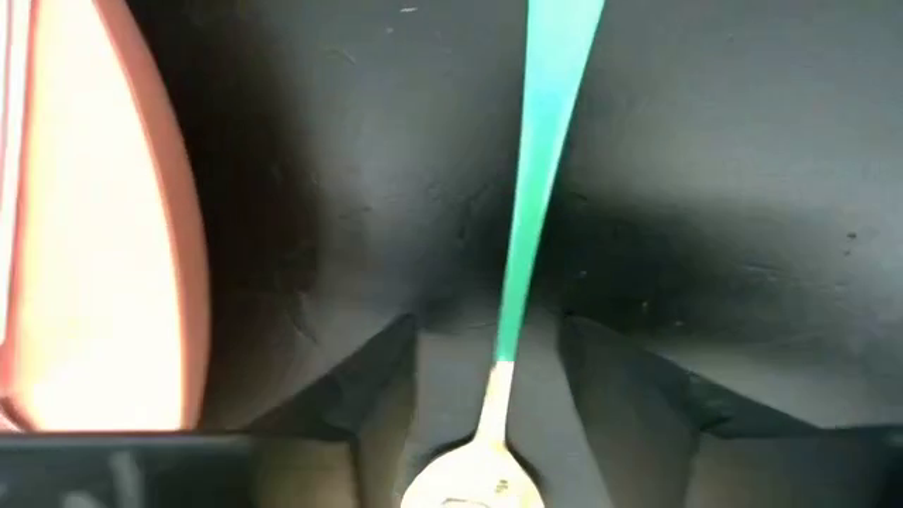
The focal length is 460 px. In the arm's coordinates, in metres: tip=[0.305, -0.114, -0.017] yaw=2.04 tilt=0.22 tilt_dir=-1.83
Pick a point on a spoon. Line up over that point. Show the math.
Spoon: at (525, 268)
Going straight down, the gripper lands at: (497, 338)
Gap right in the image ≈ 0.006 m
Gap up in the image ≈ 0.021 m
Image right, in the arm's axes = (cos(yaw), sin(yaw)) = (cos(2.04), sin(2.04)) = (-0.452, 0.892)
Image up, in the arm's axes = (-sin(yaw), cos(yaw)) = (-0.892, -0.452)
Move = gap right × image right + gap up × image up = 0.006 × (-0.452, 0.892) + 0.021 × (-0.892, -0.452) = (-0.021, -0.004) m
New position = tip + move = (0.305, -0.114) + (-0.021, -0.004) = (0.284, -0.118) m
Length of the move = √((-0.021)² + (-0.004)²) = 0.021 m
Lined up before moving (within 0.02 m)? 0.021 ≥ 0.02, so no
